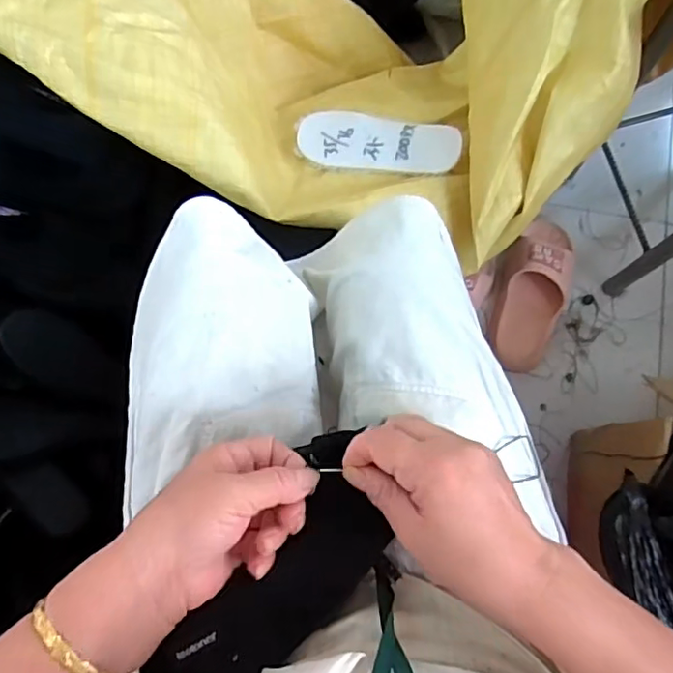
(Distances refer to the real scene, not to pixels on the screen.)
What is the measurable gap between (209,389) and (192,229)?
12.0 cm

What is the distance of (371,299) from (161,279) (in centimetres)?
16.4

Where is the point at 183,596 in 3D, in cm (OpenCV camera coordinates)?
(-8.4, 14.2, 31.4)

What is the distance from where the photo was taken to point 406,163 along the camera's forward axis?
66.6 cm

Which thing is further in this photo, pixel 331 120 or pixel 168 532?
pixel 331 120

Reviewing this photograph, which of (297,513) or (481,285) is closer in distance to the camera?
(297,513)

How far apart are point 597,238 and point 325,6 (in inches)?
22.06

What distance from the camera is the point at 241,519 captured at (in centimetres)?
32.3

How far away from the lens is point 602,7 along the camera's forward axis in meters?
0.540

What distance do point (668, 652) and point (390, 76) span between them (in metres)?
0.658

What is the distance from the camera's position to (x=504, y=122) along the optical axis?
1.927ft

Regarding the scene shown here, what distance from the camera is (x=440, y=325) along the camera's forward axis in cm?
44.2

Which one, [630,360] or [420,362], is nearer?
[420,362]

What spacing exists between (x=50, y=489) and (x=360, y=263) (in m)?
0.528

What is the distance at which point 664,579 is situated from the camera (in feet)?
1.630

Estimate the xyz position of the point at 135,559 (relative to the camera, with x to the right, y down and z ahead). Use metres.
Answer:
(-0.103, 0.114, 0.294)

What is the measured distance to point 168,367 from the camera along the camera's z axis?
420mm

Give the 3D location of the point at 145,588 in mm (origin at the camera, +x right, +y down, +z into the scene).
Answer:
(-99, 131, 298)

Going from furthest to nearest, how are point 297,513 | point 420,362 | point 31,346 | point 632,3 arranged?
point 31,346 > point 632,3 > point 420,362 > point 297,513

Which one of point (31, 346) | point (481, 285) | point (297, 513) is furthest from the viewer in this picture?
point (481, 285)

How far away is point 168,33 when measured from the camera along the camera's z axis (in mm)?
623

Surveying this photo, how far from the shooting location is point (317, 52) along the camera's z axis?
76.5 centimetres

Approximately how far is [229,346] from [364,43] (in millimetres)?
532
